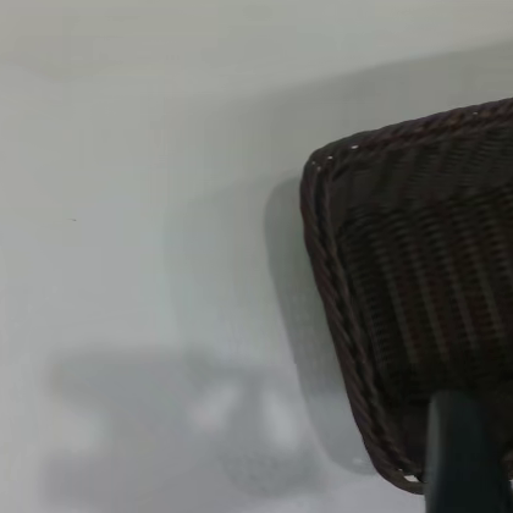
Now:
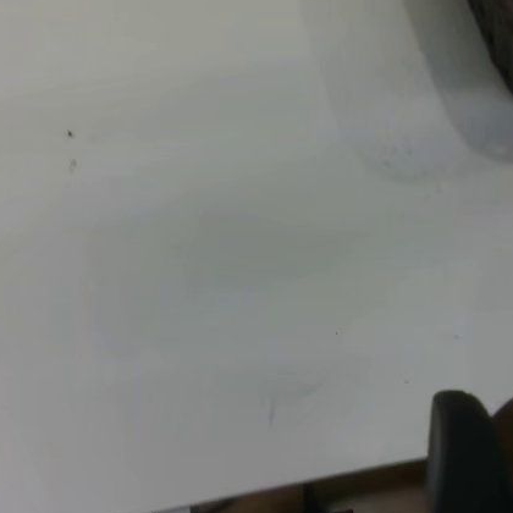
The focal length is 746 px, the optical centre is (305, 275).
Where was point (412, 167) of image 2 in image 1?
[275, 484]
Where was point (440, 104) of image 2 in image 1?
[305, 412]
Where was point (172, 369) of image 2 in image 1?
out of view
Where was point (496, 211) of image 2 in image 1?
out of view
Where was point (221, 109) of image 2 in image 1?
[82, 424]
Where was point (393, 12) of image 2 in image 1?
[262, 308]
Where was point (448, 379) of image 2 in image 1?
out of view
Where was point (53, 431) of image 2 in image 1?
out of view
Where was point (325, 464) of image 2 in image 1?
out of view
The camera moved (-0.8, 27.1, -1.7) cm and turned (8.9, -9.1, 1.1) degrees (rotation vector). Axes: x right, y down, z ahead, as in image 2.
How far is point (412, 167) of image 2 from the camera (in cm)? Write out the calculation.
In image 1: (275, 484)
Lens distortion: small
Corrected for the turn = (275, 484) rotated by (-8.9, 9.1, -1.1) degrees = (401, 617)
Parallax in y = 617 - 167 = 450 px
Pixels from centre = 617 - 275 = 342 px
Depth = (focal length * move down - pixels from centre * move ahead) / parallax = (746 * 27.1 - 342 * (-1.7)) / 450 = (20216.6 - (-581.4)) / 450 = 20798 / 450 = 46.2 cm
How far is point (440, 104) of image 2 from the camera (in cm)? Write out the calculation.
In image 1: (305, 412)
Lens distortion: small
Corrected for the turn = (305, 412) rotated by (-8.9, 9.1, -1.1) degrees = (431, 538)
Parallax in y = 538 - 104 = 434 px
Pixels from centre = 538 - 275 = 263 px
Depth = (focal length * move down - pixels from centre * move ahead) / parallax = (746 * 27.1 - 263 * (-1.7)) / 434 = (20216.6 - (-447.1)) / 434 = 20663.7 / 434 = 47.6 cm
